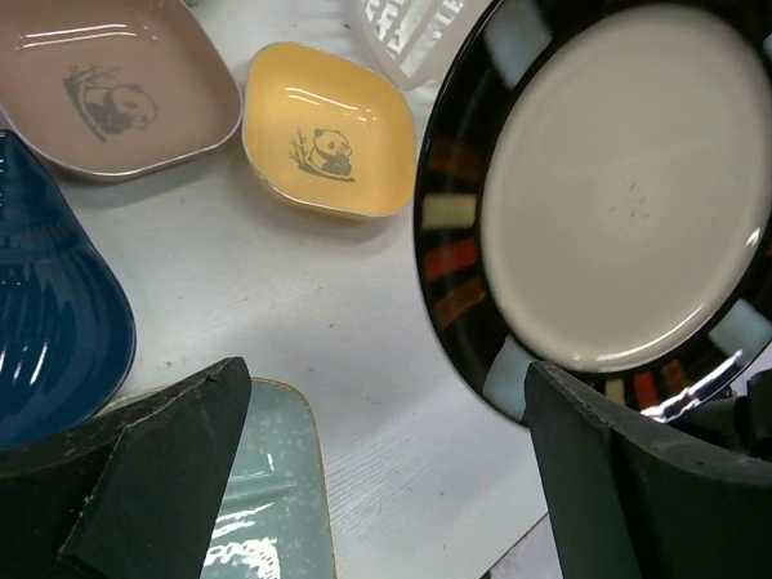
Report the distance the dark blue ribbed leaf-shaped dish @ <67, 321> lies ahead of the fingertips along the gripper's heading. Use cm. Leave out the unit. 9.4
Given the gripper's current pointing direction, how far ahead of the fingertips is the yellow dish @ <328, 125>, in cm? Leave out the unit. 31.5
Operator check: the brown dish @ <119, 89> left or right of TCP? left
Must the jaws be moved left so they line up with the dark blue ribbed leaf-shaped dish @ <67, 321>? Yes
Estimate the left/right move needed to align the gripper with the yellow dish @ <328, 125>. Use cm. left 6.1
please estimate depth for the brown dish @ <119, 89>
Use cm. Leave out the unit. 35.3
